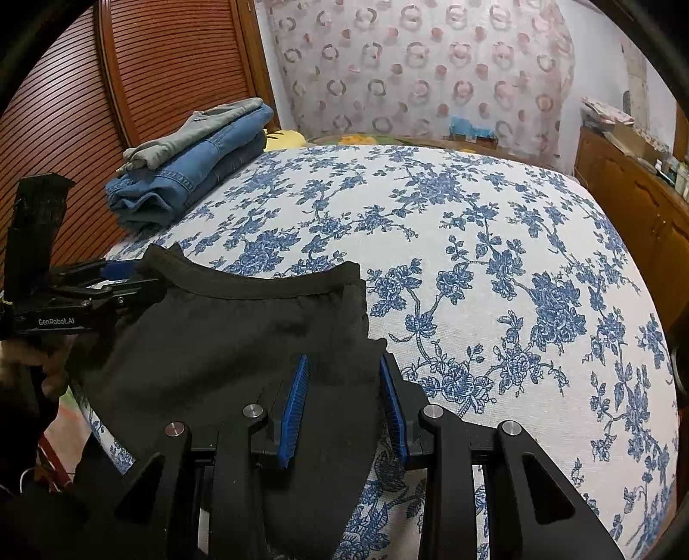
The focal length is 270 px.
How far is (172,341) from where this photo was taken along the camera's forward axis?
0.162 meters

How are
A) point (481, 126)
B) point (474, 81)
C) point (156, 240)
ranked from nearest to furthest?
point (156, 240) → point (474, 81) → point (481, 126)

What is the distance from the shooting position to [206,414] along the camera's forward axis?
13.2 centimetres

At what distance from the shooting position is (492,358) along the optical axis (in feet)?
0.453

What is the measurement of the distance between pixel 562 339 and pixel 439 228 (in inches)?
5.53

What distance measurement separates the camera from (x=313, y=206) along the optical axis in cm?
27.8

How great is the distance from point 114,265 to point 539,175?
0.556 metres

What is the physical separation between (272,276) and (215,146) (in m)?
0.272

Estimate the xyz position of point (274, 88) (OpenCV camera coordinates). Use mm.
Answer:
(-579, -1793, 1776)

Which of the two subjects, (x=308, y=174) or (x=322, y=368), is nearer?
(x=322, y=368)

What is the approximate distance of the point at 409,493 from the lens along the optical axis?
0.099 metres

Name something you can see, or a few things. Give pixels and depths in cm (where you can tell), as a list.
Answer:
- elastic waistband [267,289]: 18.5 cm
- brown slatted door [129,86]

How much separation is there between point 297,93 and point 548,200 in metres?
2.305

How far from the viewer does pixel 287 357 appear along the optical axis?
153 millimetres

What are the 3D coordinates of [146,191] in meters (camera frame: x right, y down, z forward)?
(-0.267, -0.144, 0.279)

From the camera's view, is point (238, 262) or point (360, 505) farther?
point (238, 262)

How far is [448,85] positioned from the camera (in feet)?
4.580

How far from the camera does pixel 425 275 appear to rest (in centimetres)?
19.0
